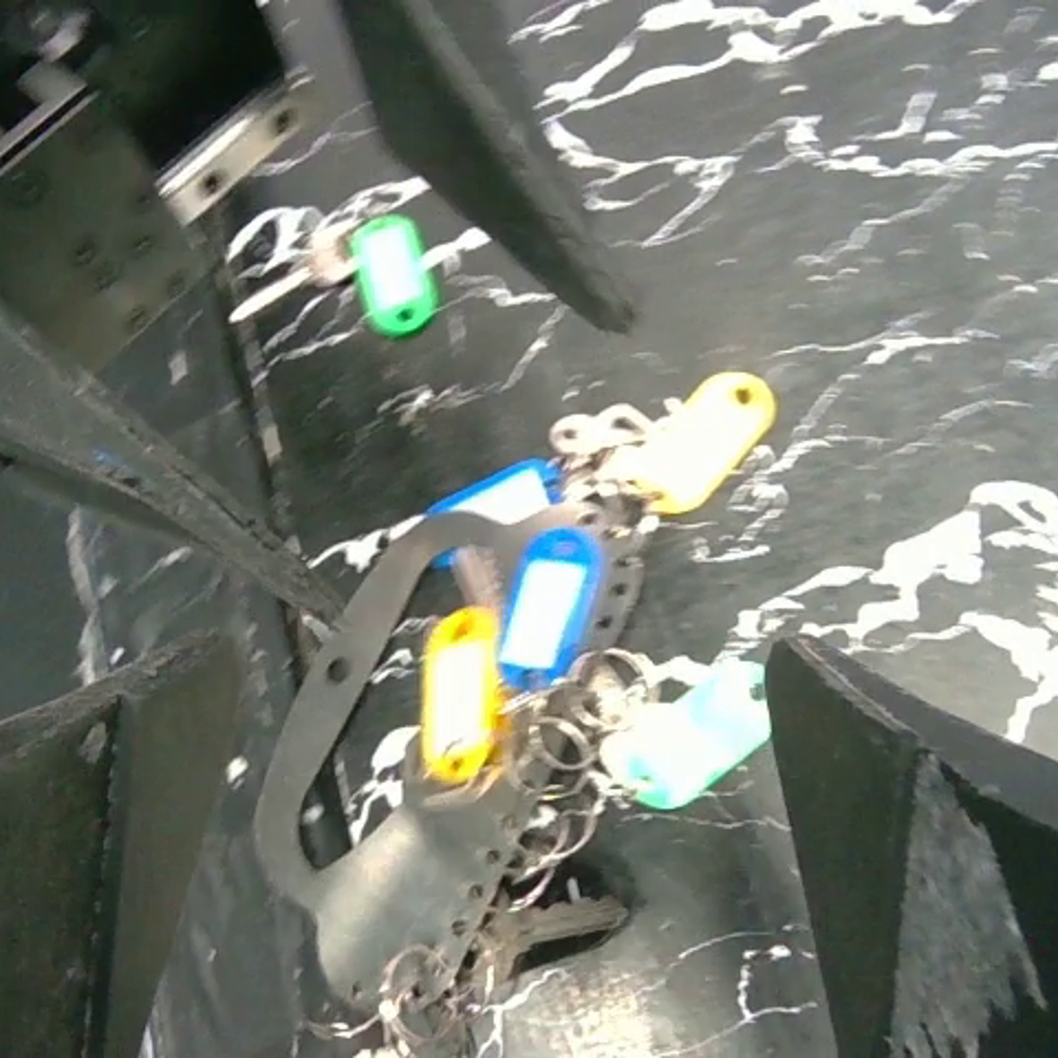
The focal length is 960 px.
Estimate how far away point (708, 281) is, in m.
0.306
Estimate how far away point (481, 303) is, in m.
0.323
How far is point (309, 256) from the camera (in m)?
0.346
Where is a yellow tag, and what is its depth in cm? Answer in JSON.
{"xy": [459, 732], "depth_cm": 26.4}
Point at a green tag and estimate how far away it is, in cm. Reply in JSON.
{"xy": [400, 298], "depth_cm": 32.5}
